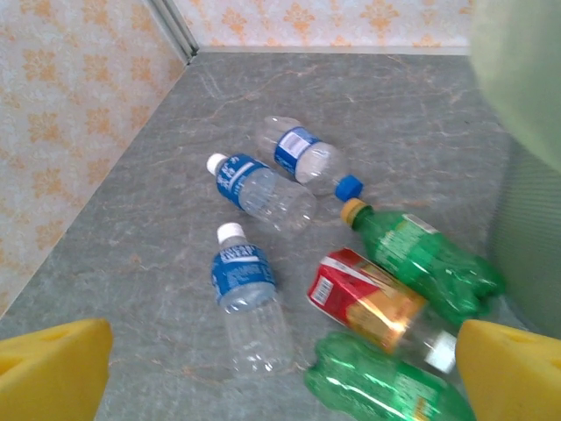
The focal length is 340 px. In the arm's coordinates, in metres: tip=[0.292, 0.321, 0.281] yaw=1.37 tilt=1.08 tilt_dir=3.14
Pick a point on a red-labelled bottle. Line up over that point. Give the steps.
Red-labelled bottle: at (372, 303)
Going straight down, the gripper lands at: (378, 398)
Error right in the picture ≈ 0.006 m
Error up in the picture ≈ 0.070 m
Picture right, in the arm's axes = (cos(yaw), sin(yaw)) = (cos(1.37), sin(1.37)) = (0.199, 0.980)
Picture up, in the arm's axes = (-sin(yaw), cos(yaw)) = (-0.980, 0.199)
Move = error right · picture right + error up · picture up = 0.006 · (0.199, 0.980) + 0.070 · (-0.980, 0.199) = (-0.067, 0.020) m
Target = tip + move = (0.292, 0.321) + (-0.067, 0.020) = (0.225, 0.341) m
Length of the move = √((-0.067)² + 0.020²) = 0.070 m
Already lined up (within 0.02 m)? 0.070 ≥ 0.02, so no
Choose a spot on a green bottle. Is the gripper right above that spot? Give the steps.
Green bottle: at (425, 259)
Going straight down, the gripper lands at: (378, 398)
Error right in the picture ≈ 0.056 m
Error up in the picture ≈ 0.103 m
Picture right, in the arm's axes = (cos(yaw), sin(yaw)) = (cos(1.37), sin(1.37)) = (0.199, 0.980)
Picture up, in the arm's axes = (-sin(yaw), cos(yaw)) = (-0.980, 0.199)
Move = error right · picture right + error up · picture up = 0.056 · (0.199, 0.980) + 0.103 · (-0.980, 0.199) = (-0.090, 0.075) m
Target = tip + move = (0.292, 0.321) + (-0.090, 0.075) = (0.202, 0.396) m
Length of the move = √((-0.090)² + 0.075²) = 0.117 m
Lined up (within 0.02 m)? 0.117 ≥ 0.02, so no
